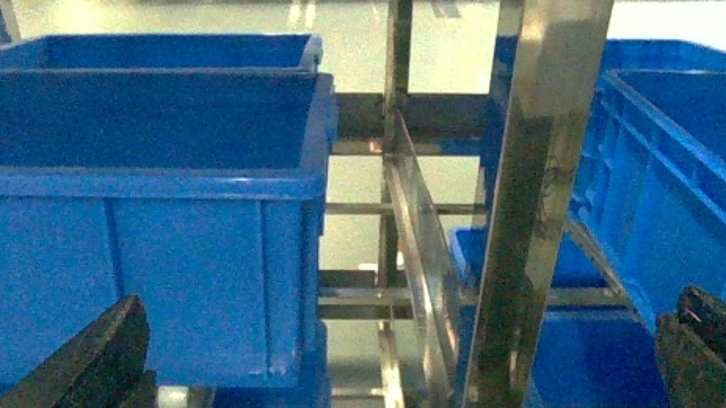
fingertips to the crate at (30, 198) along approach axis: 26.3 centimeters
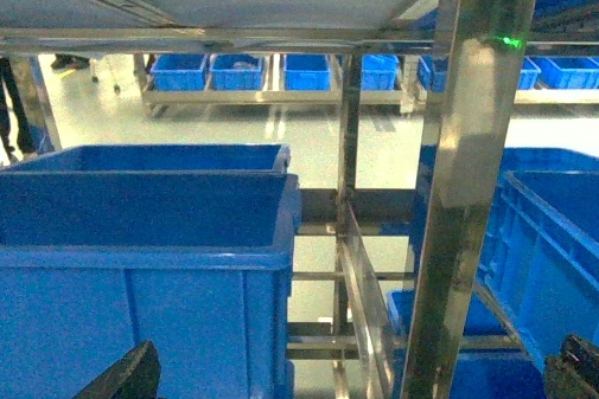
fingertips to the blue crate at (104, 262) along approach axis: 25.2 centimeters
